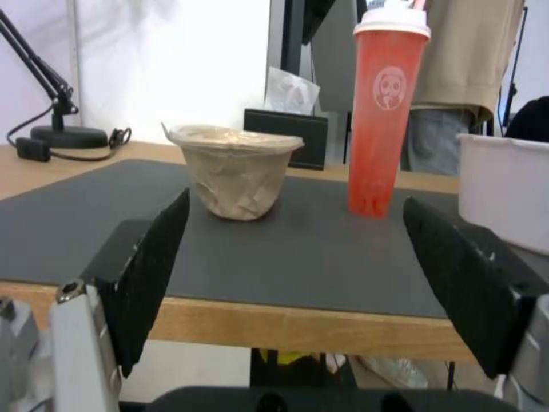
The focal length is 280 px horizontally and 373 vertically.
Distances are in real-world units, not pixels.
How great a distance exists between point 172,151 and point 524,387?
0.740 m

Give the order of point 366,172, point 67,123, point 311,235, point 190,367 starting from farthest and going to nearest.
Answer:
1. point 190,367
2. point 67,123
3. point 366,172
4. point 311,235

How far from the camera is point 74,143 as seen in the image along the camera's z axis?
601 millimetres

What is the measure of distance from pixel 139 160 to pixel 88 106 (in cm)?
40.9

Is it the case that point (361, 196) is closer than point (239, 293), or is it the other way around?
point (239, 293)

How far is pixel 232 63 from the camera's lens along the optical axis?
78.1 cm

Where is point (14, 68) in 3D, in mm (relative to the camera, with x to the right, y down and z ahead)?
(-714, -288, 754)

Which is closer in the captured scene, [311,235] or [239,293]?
[239,293]

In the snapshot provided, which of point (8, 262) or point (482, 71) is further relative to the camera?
point (482, 71)

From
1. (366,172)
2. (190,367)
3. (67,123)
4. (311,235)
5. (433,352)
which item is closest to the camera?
(433,352)

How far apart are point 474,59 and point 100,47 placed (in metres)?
1.273

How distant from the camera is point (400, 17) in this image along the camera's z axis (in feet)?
1.000

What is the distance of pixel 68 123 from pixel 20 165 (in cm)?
41.8

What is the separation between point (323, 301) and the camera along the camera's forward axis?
0.643 ft

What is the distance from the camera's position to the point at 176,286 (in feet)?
0.640

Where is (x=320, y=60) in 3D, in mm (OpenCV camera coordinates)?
(325, -762, 1896)

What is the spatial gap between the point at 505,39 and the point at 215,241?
4.098 ft

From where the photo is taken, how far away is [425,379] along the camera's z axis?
46.75 inches

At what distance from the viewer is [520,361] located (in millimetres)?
74

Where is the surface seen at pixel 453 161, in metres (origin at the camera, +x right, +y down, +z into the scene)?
(0.738, -0.145, 1.123)

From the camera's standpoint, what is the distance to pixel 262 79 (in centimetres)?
79.0

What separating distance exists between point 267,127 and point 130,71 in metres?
0.443

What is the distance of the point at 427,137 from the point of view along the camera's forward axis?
1.167 metres
